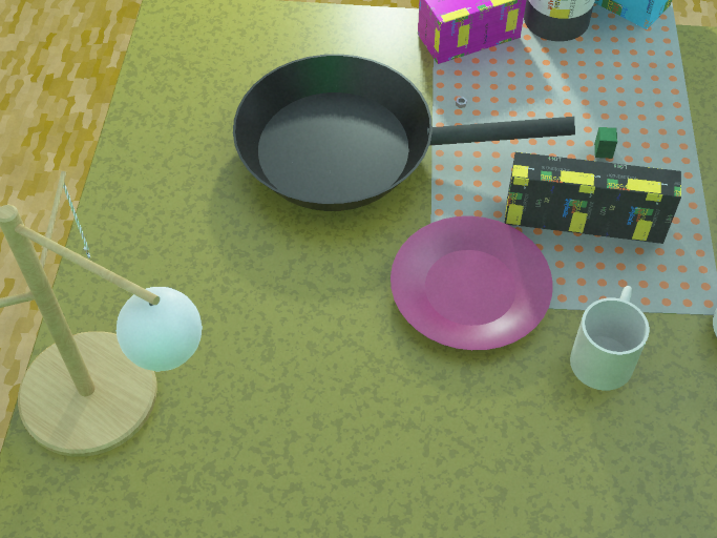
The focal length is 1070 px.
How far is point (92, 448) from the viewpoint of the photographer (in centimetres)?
108.4

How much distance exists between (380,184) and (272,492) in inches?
16.05

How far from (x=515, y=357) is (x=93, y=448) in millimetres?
454

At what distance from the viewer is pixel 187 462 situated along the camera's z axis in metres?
1.09

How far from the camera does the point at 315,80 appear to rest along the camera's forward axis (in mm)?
1367

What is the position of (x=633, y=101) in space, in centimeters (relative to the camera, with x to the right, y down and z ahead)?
(34.8, -21.2, 136.7)

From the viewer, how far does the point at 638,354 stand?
1092mm

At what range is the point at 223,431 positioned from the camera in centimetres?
111.0

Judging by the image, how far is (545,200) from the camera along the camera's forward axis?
3.969ft

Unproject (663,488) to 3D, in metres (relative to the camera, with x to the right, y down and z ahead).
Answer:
(0.304, 0.218, 1.072)

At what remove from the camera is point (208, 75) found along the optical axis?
1401 mm

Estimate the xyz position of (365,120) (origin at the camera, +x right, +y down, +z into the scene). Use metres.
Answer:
(0.009, -0.186, 1.348)

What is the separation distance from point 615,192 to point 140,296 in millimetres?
591

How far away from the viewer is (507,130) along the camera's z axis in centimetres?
126.4

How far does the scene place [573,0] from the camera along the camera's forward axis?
137.2cm
